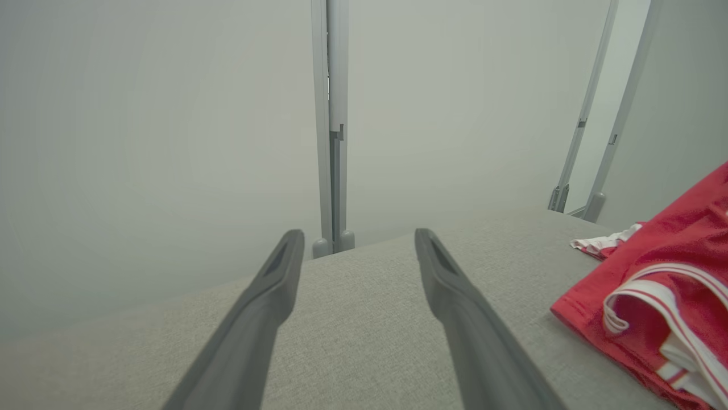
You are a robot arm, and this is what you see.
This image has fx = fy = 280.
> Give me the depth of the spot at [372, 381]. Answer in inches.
7.9 in
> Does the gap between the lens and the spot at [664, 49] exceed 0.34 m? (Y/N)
Y
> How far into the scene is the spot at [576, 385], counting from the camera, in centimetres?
20.2 cm
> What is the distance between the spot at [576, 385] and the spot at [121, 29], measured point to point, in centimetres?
66.2 cm
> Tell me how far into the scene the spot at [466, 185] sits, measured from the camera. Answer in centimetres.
85.9 cm
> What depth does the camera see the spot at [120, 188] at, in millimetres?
433 mm
